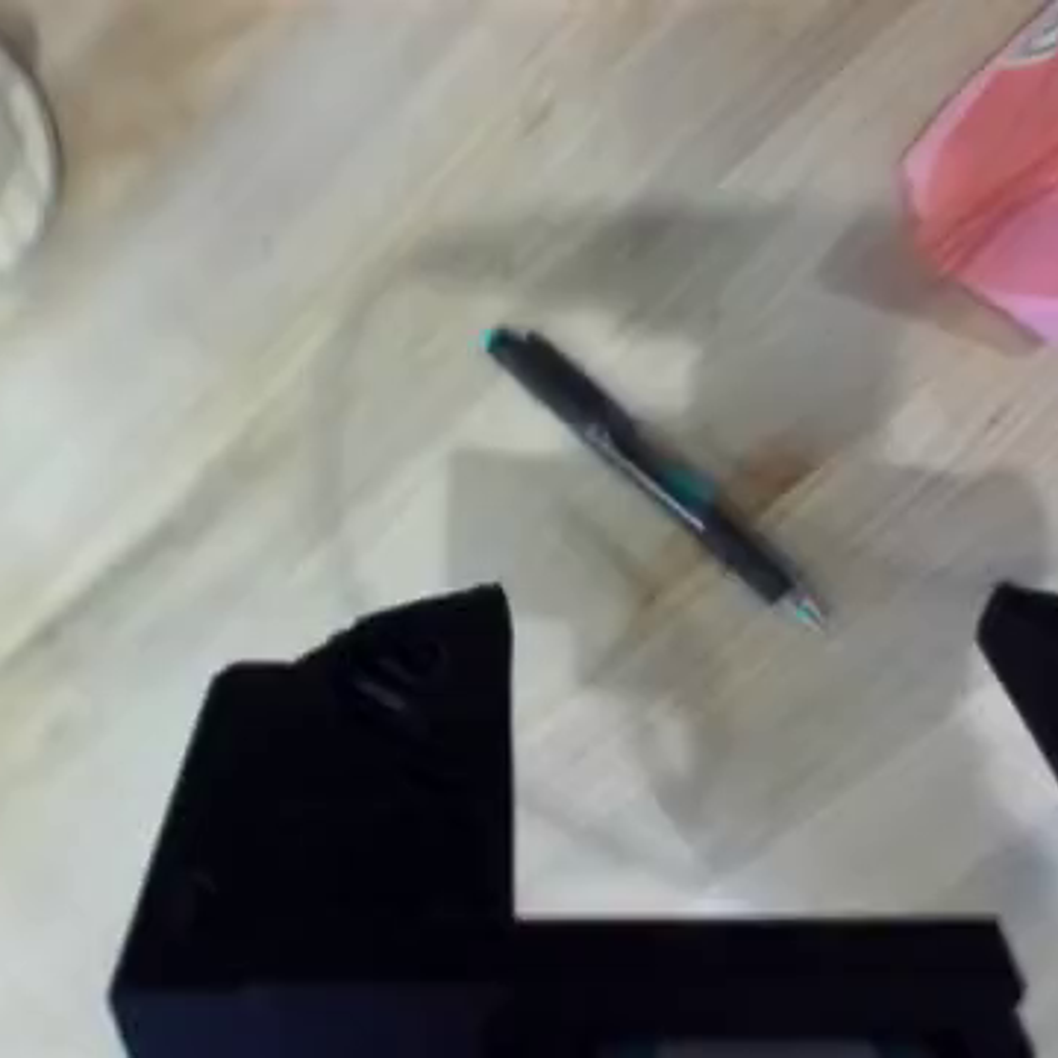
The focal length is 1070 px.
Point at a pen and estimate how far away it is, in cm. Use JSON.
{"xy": [556, 383], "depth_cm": 35.1}
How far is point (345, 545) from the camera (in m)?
0.379
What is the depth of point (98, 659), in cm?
39.9
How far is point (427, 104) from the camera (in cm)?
35.5
